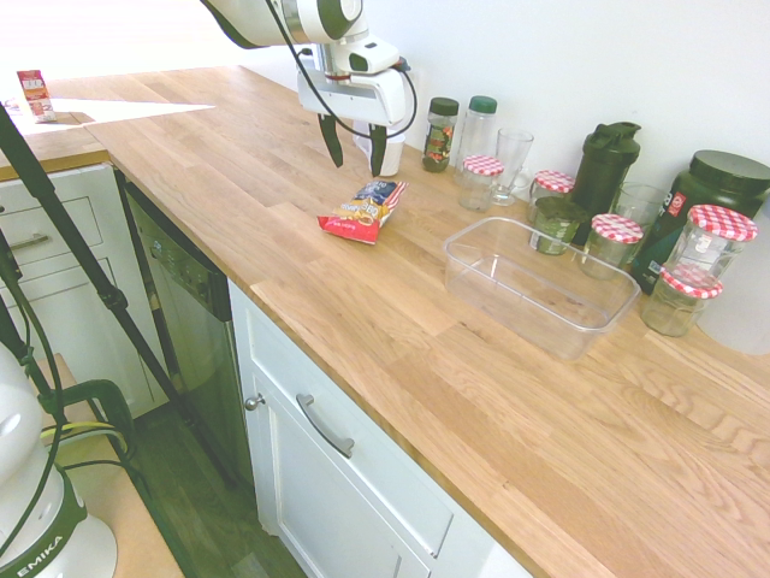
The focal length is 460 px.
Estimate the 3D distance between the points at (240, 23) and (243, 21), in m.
0.007
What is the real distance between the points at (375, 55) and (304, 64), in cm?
15.0
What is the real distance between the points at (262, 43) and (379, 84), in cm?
16.5
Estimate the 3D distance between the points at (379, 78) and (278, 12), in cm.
16.1
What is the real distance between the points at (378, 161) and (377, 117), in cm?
8.7
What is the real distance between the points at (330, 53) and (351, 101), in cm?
7.8
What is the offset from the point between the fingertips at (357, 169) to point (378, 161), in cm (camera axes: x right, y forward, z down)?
3.7, -4.4, -0.1
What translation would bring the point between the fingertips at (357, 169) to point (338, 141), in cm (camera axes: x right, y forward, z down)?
-3.4, -0.5, -4.8
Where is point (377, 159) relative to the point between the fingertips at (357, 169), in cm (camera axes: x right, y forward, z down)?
3.5, -5.0, -0.3
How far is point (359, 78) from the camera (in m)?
0.68
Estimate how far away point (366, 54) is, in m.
0.65
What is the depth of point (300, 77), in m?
0.76
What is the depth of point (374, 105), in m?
0.70
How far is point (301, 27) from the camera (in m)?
0.57
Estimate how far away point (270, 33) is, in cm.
58.7
